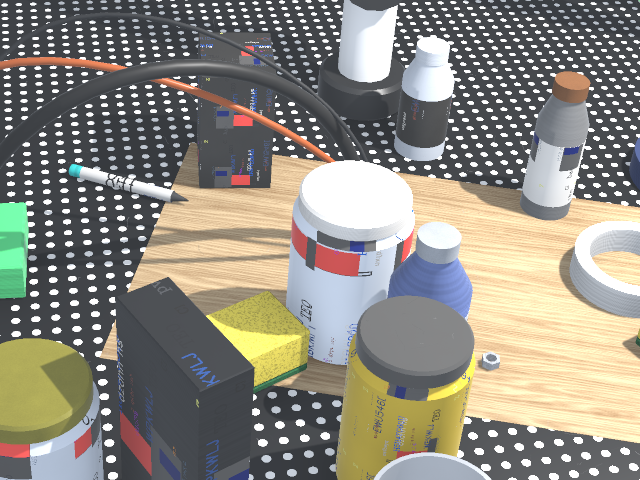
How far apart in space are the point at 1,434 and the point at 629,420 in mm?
466

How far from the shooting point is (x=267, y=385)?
933 mm

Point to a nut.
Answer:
[488,360]

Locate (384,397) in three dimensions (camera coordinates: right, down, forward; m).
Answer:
(0.040, 0.097, 0.778)

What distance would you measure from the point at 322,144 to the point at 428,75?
0.127m

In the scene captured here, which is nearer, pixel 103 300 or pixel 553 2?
pixel 103 300

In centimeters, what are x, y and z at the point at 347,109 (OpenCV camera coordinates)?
(2.7, -12.7, 122.6)

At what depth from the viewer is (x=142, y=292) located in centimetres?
74.5

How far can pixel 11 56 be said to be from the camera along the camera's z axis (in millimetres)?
1283

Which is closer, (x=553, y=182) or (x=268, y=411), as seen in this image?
(x=268, y=411)

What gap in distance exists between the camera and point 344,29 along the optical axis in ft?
3.958

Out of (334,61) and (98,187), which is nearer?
(98,187)

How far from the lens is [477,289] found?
104.3cm

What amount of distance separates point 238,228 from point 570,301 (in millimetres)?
287

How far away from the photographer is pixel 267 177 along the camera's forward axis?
44.33 inches

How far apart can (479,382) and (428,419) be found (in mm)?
179

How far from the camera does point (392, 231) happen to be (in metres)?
0.889

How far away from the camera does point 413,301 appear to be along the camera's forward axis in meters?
0.816
